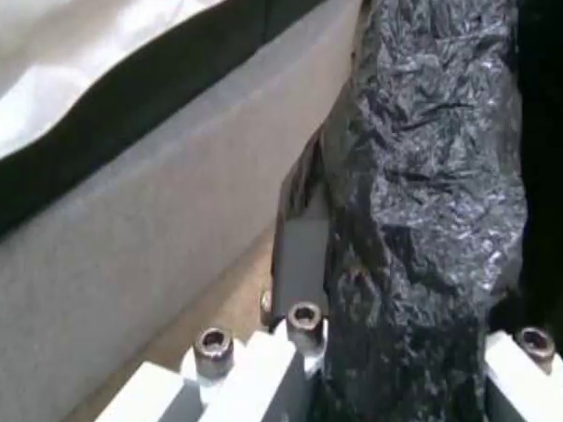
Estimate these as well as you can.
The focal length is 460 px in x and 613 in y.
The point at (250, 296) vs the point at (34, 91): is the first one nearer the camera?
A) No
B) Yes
A
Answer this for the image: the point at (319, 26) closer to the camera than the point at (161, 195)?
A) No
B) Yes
A
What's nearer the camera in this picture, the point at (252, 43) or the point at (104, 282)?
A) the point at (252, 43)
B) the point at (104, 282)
B
